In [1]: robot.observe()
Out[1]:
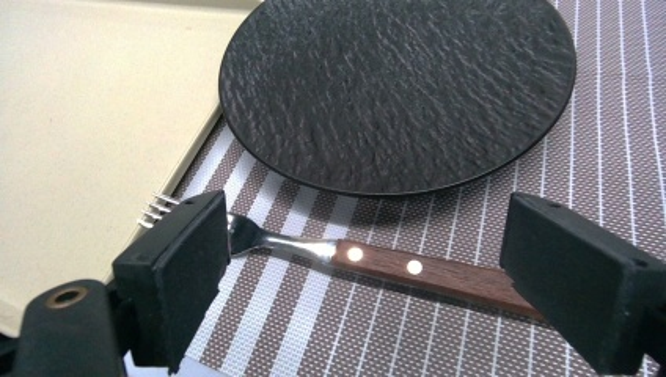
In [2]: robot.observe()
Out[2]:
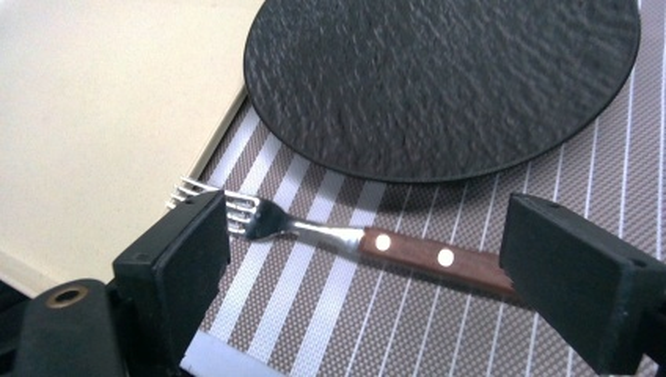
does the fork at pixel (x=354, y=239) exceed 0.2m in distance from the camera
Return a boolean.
False

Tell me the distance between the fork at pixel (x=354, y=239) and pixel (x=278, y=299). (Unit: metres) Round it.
Around 0.05m.

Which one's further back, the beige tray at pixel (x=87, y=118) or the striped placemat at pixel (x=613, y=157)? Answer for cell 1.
Farther: the beige tray

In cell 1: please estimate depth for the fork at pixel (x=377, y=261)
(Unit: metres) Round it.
Around 0.16m.

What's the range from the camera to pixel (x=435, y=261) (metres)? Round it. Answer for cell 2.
About 0.15m.

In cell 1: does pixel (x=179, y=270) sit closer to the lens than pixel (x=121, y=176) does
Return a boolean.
True

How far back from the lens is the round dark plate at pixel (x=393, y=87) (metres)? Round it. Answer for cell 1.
It's 0.21m away.

